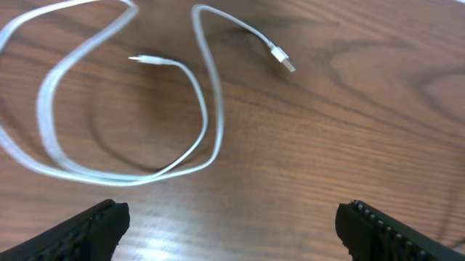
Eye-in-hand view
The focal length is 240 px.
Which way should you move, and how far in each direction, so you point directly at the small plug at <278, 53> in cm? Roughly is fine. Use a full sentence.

Centering the claw on the small plug at <278, 53> means moving it 4 cm to the right and 4 cm up.

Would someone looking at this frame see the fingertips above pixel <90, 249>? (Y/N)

Y.

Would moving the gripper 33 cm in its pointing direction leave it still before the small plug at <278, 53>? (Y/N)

N

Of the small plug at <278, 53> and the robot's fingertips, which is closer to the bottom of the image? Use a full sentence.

The robot's fingertips are nearer the bottom of the image than the small plug at <278, 53>.

